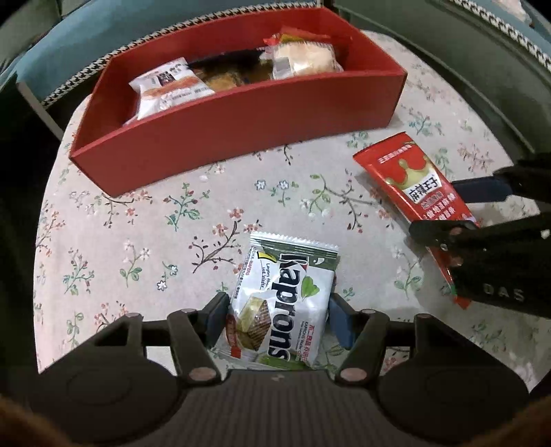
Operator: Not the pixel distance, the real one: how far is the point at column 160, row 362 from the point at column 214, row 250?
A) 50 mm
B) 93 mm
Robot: B
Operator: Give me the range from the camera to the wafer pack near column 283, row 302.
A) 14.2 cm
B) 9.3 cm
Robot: A
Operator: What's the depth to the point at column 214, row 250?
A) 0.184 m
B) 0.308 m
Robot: A
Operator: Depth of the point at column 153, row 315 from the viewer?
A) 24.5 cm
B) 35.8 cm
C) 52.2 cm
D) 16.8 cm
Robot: D
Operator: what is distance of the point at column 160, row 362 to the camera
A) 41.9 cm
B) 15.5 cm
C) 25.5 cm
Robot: B
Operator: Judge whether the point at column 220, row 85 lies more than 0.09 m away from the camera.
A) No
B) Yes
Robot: B
